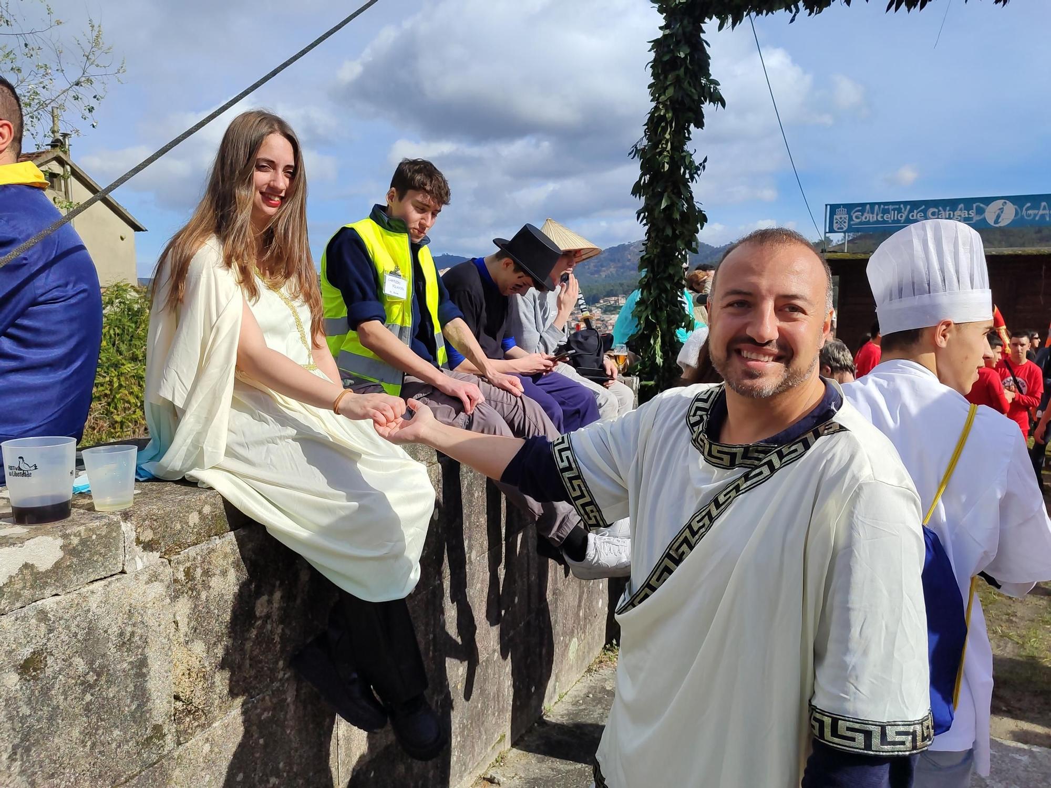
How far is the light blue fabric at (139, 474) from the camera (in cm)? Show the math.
Edges: (73, 492), (154, 475)
True size ≈ 21.9 cm
Size in the image = √((154 - 73)² + (492 - 475)²) = 83 px
Focal length ≈ 790 px
Distance = focal length · true size / size in the image = 790 · 21.9 / 83 = 208.4 cm
